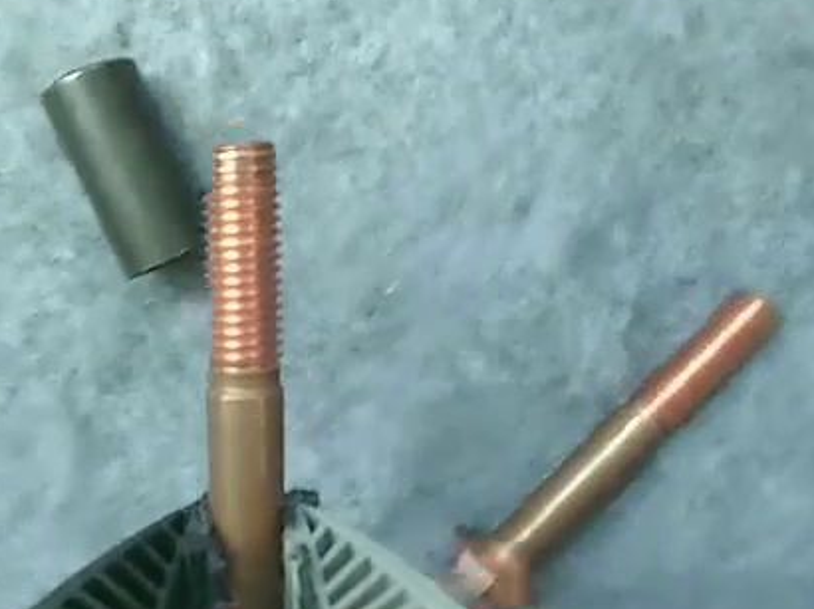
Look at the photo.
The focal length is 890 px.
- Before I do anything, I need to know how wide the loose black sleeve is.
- A grasp on the loose black sleeve requires a jaw opening of about 16mm.
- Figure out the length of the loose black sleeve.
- The physical length of the loose black sleeve comes to roughly 34mm.
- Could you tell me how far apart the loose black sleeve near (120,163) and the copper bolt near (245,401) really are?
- The distance of the loose black sleeve from the copper bolt is about 58mm.
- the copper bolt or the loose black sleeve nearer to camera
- Looking at the copper bolt and the loose black sleeve, what sits nearer the lens is the copper bolt.
